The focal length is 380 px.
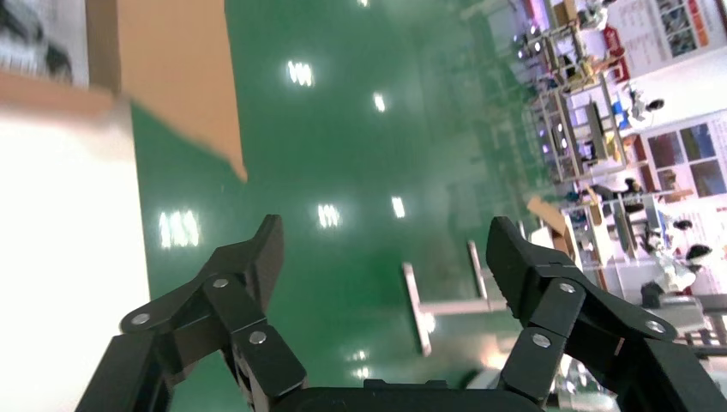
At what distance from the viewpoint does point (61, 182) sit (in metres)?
0.296

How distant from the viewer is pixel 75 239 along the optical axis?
296mm

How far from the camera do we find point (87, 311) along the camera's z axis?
0.959 ft

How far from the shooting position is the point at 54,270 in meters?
0.282

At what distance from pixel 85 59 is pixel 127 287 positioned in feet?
0.687

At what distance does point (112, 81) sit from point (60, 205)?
0.113 m

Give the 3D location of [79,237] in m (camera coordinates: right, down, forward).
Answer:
(-0.230, 0.022, 0.298)

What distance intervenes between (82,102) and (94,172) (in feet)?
0.189

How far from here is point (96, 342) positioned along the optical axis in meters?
0.293

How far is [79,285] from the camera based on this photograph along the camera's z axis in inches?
11.49

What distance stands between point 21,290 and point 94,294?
1.74 inches

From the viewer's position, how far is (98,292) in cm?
30.0

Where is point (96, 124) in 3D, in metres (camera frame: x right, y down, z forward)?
(-0.234, -0.075, 0.322)

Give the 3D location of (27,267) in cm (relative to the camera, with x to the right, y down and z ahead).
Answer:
(-24.8, 4.2, 27.2)

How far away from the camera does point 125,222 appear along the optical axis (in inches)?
12.78

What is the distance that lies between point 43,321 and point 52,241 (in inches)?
2.33

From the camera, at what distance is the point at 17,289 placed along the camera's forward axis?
0.871 ft

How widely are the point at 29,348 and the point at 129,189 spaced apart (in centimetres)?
13.9
